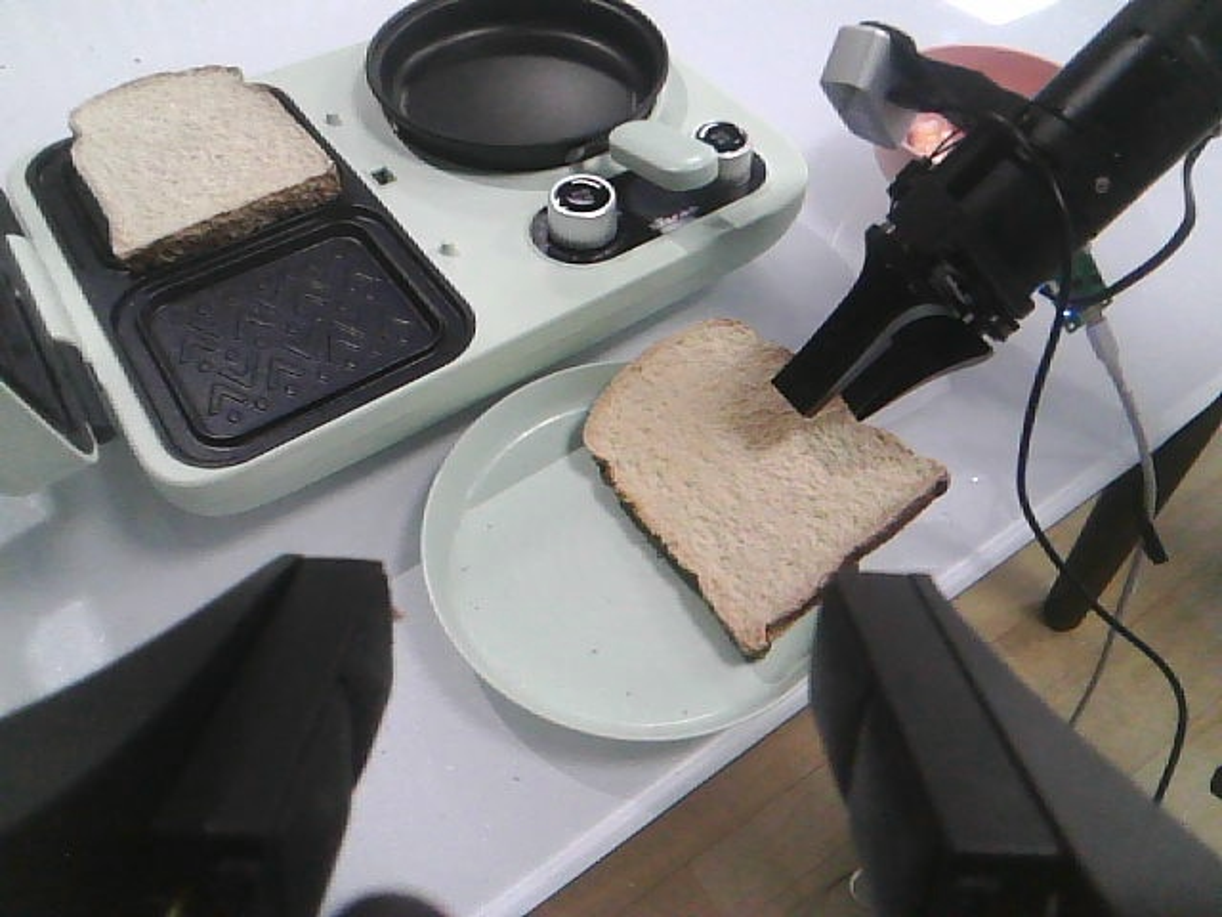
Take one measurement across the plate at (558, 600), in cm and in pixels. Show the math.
Actual size ≈ 16.9 cm
Edge pixels: (475, 422), (710, 733)
Apparent size = √((710 - 475)² + (733 - 422)²) = 390 px
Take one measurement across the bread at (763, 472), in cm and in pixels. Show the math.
Actual size ≈ 13.1 cm
Edge pixels: (651, 348), (845, 562)
Apparent size = √((845 - 651)² + (562 - 348)²) = 289 px
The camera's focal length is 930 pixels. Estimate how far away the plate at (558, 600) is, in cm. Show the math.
Depth = focal length · actual size / apparent size = 930 · 16.9 / 390 = 40.3 cm
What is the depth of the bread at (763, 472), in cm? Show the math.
Depth = focal length · actual size / apparent size = 930 · 13.1 / 289 = 42.2 cm
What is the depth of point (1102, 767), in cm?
7.7
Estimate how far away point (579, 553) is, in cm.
40.4
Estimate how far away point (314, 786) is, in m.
0.084
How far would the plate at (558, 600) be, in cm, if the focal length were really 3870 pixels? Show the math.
Depth = focal length · actual size / apparent size = 3870 · 16.9 / 390 = 167.7 cm
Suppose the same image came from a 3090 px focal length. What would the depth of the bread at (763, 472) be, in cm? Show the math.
Depth = focal length · actual size / apparent size = 3090 · 13.1 / 289 = 140.1 cm
